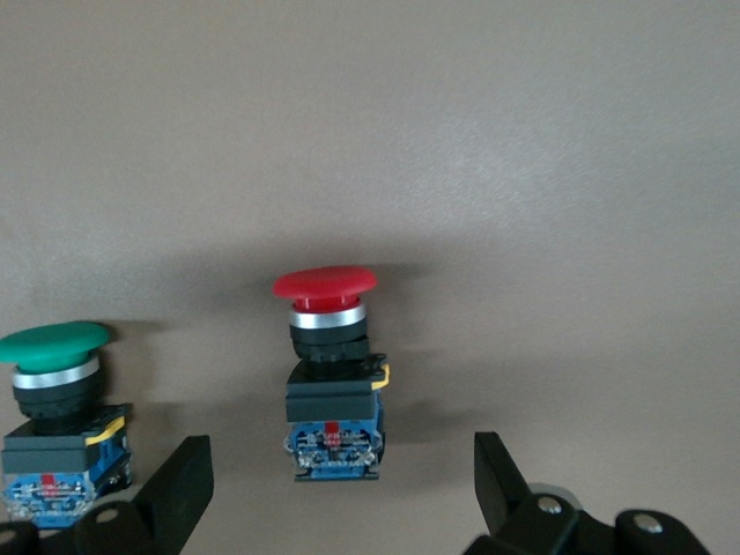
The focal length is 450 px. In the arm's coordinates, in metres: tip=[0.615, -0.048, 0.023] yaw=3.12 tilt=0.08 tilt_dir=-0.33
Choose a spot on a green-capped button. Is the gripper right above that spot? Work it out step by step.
Green-capped button: at (53, 415)
Going straight down, the gripper lands at: (346, 432)
Error right in the image: about -0.117 m
Error up in the image: about 0.004 m
Image right, in the arm's axes = (cos(yaw), sin(yaw)) = (cos(3.12), sin(3.12)) = (-1.000, 0.022)
Image up, in the arm's axes = (-sin(yaw), cos(yaw)) = (-0.022, -1.000)
Move = error right * image right + error up * image up = -0.117 * (-1.000, 0.022) + 0.004 * (-0.022, -1.000) = (0.117, -0.007) m
Target = tip + move = (0.615, -0.048) + (0.117, -0.007) = (0.732, -0.055) m
Length of the move = sqrt(0.117^2 + (-0.007)^2) = 0.117 m
Lined up (within 0.02 m)? 0.117 >= 0.02, so no
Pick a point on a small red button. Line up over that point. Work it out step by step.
Small red button: at (326, 372)
Going straight down, the gripper lands at: (346, 432)
Error right in the image: about -0.007 m
Error up in the image: about 0.022 m
Image right, in the arm's axes = (cos(yaw), sin(yaw)) = (cos(3.12), sin(3.12)) = (-1.000, 0.022)
Image up, in the arm's axes = (-sin(yaw), cos(yaw)) = (-0.022, -1.000)
Move = error right * image right + error up * image up = -0.007 * (-1.000, 0.022) + 0.022 * (-0.022, -1.000) = (0.007, -0.022) m
Target = tip + move = (0.615, -0.048) + (0.007, -0.022) = (0.622, -0.070) m
Length of the move = sqrt(0.007^2 + (-0.022)^2) = 0.023 m
Already lined up (within 0.02 m)? 0.023 >= 0.02, so no
